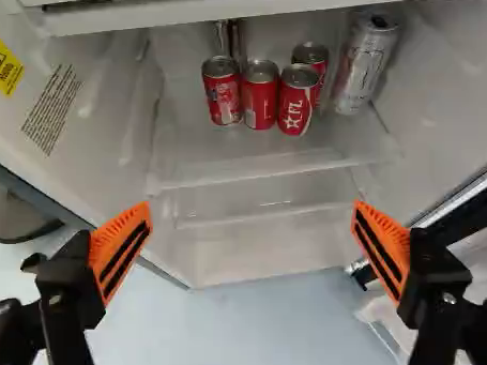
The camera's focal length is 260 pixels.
**Question:** Tell me how wide the tall silver can at pixel <364, 66> is. Measure in cm. No need to be exact. Reply in plain English.
**Answer:** A gripper closing on the tall silver can at pixel <364, 66> needs an opening of about 6 cm.

